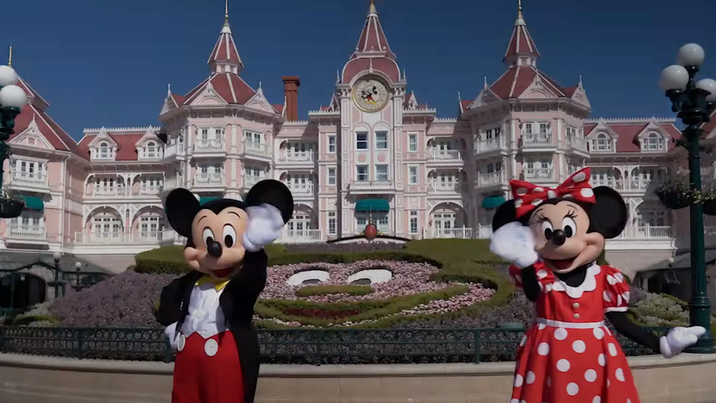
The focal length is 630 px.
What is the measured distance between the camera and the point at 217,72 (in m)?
42.7

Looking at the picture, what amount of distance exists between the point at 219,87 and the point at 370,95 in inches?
383

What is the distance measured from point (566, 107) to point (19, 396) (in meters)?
34.4

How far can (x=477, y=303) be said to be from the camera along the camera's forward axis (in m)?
11.6

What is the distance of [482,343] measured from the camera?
8.74m

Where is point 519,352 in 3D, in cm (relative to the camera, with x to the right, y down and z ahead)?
(139, 130, 542)

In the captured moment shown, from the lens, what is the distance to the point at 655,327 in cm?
902

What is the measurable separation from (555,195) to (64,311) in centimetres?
1143

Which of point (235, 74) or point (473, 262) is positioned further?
point (235, 74)

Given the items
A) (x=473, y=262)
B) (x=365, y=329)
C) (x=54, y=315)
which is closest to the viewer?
(x=365, y=329)

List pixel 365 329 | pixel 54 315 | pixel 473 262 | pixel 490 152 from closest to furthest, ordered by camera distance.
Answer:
pixel 365 329 < pixel 54 315 < pixel 473 262 < pixel 490 152

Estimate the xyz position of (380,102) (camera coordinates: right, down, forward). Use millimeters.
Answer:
(1423, -6206, 39458)

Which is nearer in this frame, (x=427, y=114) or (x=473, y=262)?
(x=473, y=262)

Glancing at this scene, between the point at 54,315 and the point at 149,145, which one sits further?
the point at 149,145

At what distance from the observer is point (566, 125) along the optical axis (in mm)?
37817

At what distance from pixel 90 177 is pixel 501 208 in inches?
1635

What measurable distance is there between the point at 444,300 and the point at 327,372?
4.50m

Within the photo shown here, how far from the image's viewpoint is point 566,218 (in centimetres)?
532

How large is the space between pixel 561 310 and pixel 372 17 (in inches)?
1587

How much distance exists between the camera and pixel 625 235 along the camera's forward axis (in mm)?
36604

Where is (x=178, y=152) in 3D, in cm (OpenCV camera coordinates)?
(-1120, -308, 3940)

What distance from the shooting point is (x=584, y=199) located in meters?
5.39

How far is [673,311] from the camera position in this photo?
522 inches
